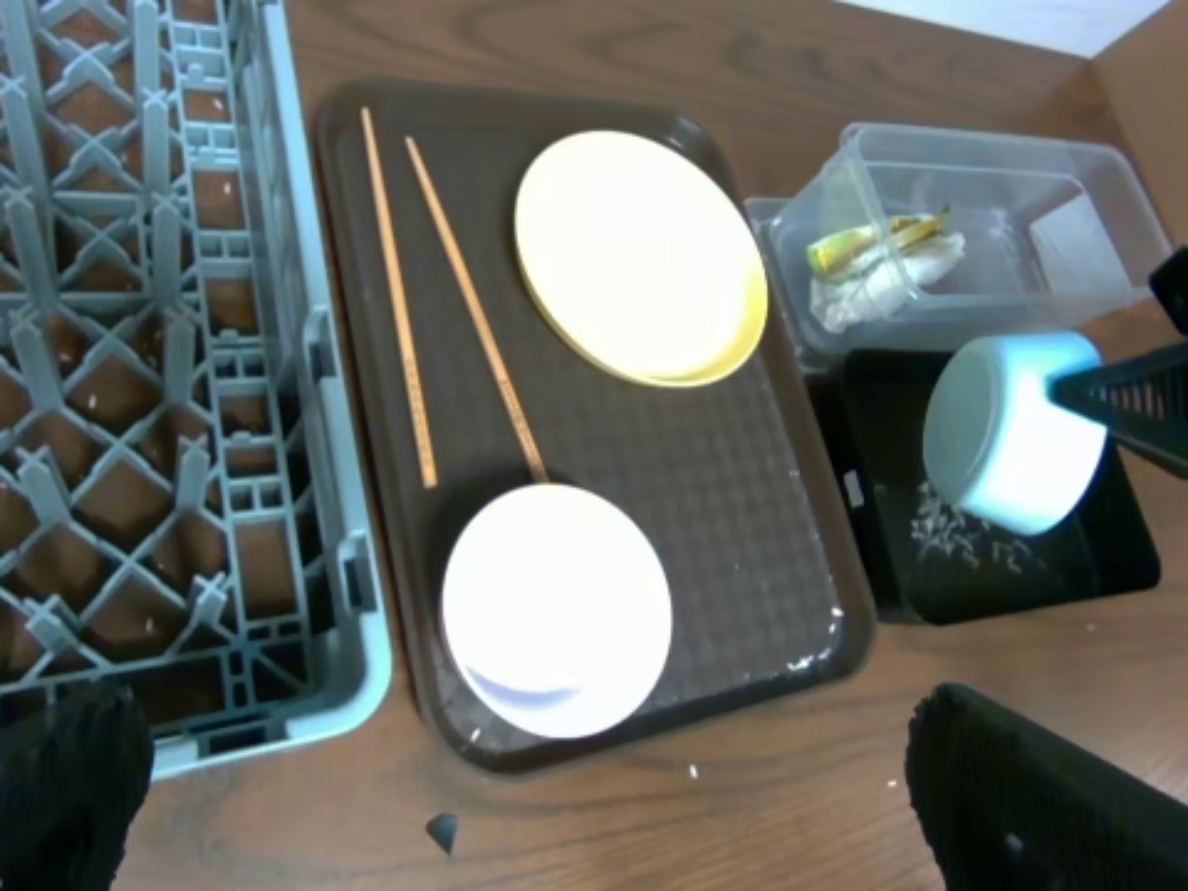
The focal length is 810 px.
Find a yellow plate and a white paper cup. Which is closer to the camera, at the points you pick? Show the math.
Yellow plate: at (637, 238), depth ≈ 54.0 cm
White paper cup: at (1011, 446), depth ≈ 41.6 cm
Depths: 41.6 < 54.0
Answer: white paper cup
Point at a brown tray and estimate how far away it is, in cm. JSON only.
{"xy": [701, 459], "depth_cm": 50.6}
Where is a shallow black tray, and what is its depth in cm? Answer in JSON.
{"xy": [1092, 558], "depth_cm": 62.0}
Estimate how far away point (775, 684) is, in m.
0.475
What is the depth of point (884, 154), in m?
0.562
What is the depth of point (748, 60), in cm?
66.6
